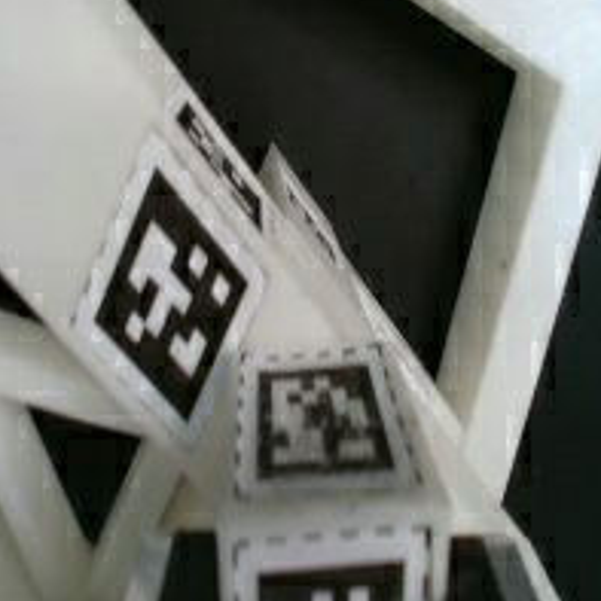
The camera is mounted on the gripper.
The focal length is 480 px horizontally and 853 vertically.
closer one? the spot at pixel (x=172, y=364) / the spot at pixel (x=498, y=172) It looks like the spot at pixel (x=172, y=364) is nearer.
